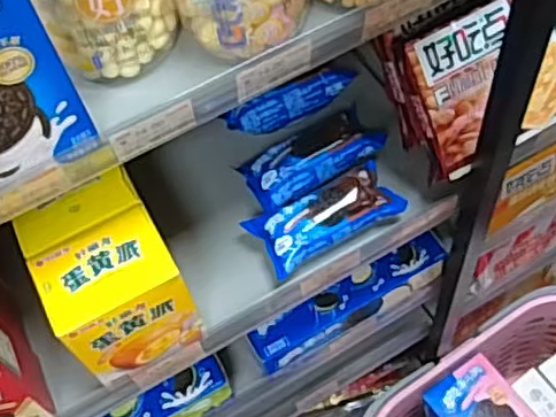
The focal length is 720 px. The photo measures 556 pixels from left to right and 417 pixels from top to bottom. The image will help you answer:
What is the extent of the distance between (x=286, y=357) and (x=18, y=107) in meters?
0.412

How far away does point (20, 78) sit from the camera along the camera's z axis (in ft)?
1.164

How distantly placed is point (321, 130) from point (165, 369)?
9.16 inches

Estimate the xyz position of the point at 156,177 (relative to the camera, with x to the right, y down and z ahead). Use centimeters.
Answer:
(-10.5, -2.7, 63.0)

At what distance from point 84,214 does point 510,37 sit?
12.08 inches

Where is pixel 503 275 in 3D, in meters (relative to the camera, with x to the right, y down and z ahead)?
(0.285, 0.083, 0.898)

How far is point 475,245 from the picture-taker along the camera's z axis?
0.646 meters

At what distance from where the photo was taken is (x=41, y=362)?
57.4 cm

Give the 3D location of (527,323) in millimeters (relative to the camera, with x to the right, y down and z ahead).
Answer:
(342, 156, 974)

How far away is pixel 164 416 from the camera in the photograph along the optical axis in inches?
26.29

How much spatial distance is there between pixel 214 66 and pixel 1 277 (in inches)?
10.77

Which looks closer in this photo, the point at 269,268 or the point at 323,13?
the point at 323,13

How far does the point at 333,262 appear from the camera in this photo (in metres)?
0.582

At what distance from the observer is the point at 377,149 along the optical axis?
0.615m

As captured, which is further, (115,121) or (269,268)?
(269,268)

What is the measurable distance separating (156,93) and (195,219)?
0.196m

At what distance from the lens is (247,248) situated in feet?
1.987

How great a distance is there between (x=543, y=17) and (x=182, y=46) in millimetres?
219

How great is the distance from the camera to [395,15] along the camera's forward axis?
0.461m

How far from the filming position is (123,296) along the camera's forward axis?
47.7 cm
